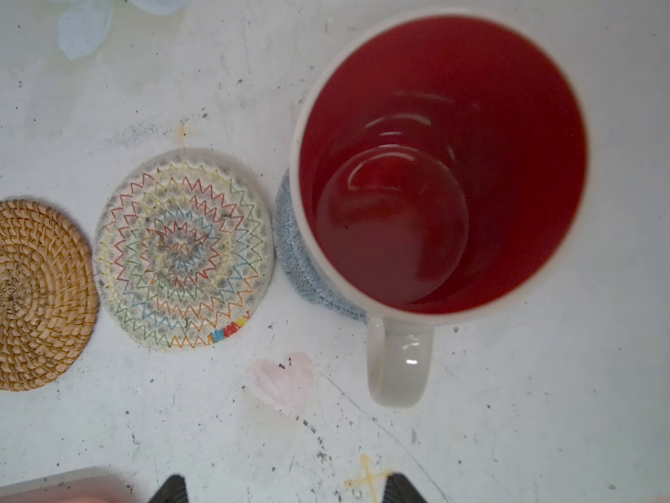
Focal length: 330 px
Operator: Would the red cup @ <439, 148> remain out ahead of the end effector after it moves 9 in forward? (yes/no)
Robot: No.
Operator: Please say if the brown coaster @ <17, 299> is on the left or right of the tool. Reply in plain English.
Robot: To bring the tool in line with the brown coaster @ <17, 299>, nudge it left.
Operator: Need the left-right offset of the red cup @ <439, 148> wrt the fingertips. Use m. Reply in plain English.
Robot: The off-center distance of the red cup @ <439, 148> from the gripper centerline is 0.074 m to the right.
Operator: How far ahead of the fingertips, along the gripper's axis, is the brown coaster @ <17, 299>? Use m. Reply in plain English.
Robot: Measured along the approach axis, the fingertips are short of the brown coaster @ <17, 299> by 0.119 m.
